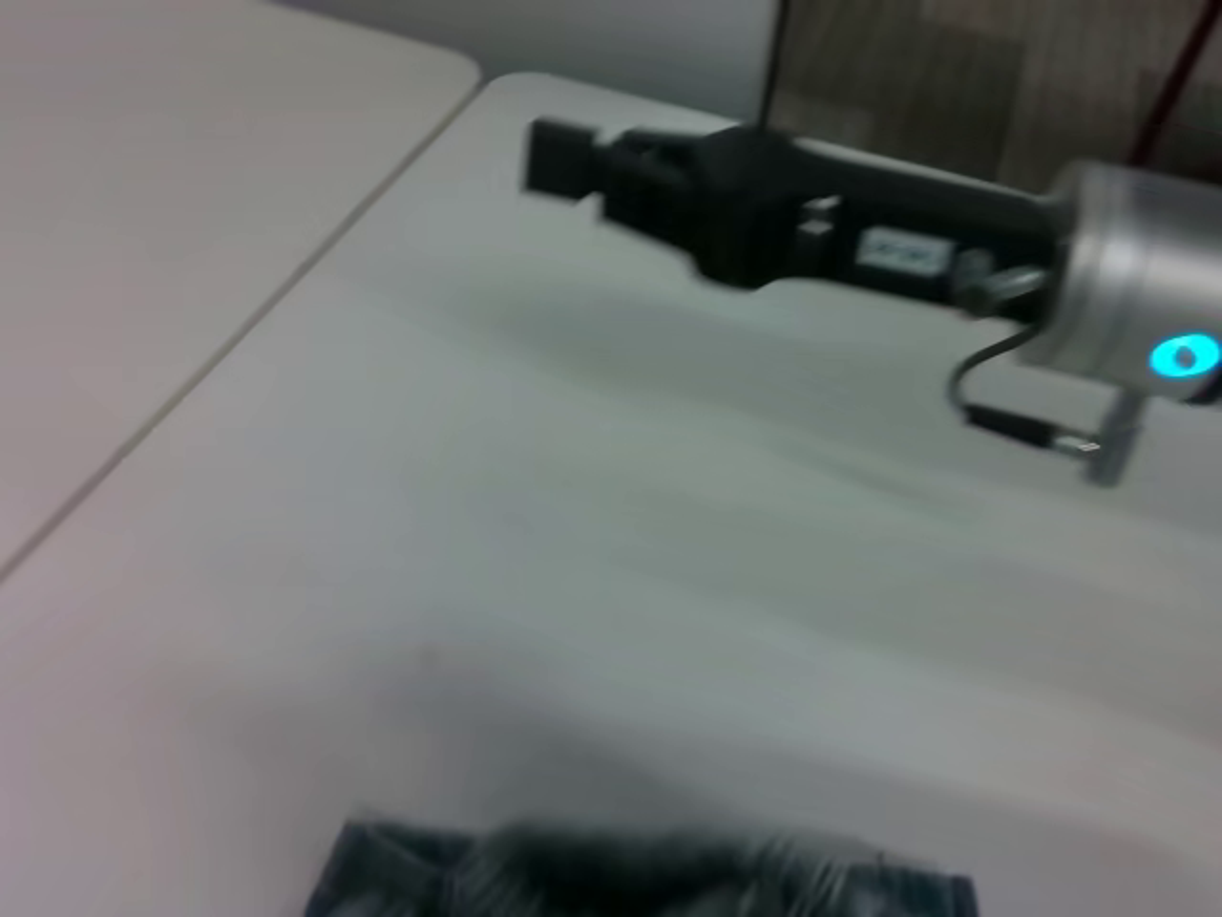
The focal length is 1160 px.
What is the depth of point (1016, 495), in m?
0.456
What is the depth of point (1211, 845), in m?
0.359
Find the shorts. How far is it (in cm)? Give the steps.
Location: (631, 870)
Edge pixels: (325, 869), (923, 869)
Size in pixels = 923 − 325 = 598 px
True size ≈ 17.3 cm
Distance = focal length × true size / size in pixels = 1160 × 17.3 / 598 = 33.6 cm
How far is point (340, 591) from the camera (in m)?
0.402
